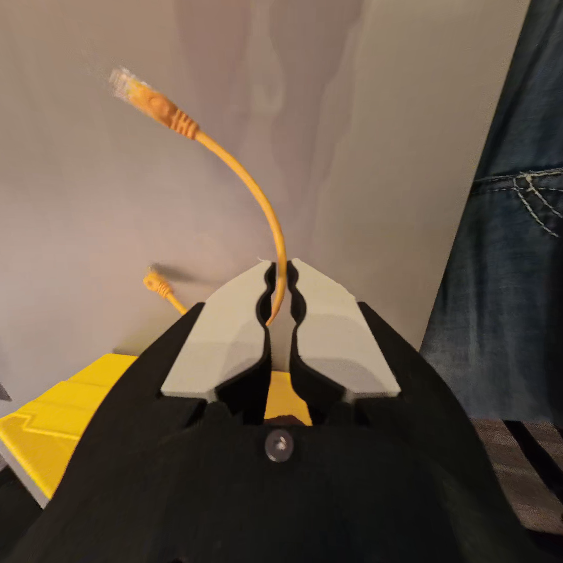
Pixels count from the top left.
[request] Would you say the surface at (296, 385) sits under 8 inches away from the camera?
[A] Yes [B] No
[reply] A
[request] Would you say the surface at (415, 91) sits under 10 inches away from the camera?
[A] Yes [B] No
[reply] A
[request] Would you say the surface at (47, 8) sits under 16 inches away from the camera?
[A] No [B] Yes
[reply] B
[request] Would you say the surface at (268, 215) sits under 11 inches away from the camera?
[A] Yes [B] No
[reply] A
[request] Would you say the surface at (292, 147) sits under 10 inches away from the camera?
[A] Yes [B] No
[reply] A
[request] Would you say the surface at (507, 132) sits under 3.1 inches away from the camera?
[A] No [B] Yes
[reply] A
